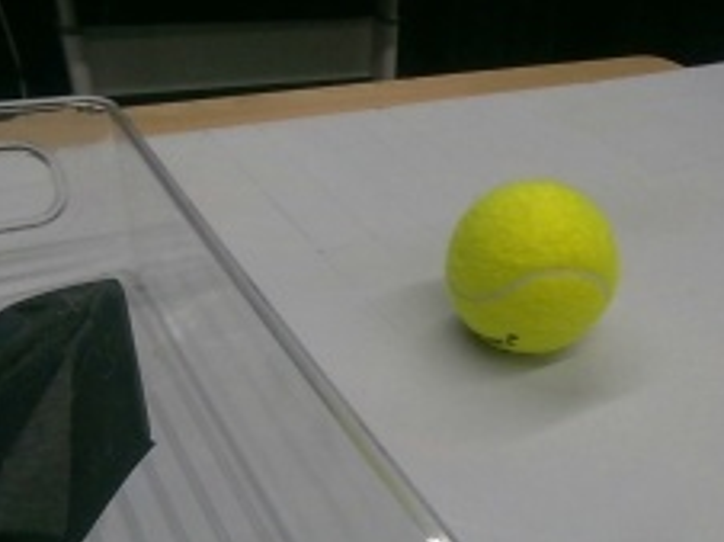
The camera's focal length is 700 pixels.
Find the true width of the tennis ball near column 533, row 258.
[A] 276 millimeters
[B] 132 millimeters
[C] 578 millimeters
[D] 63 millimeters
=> D
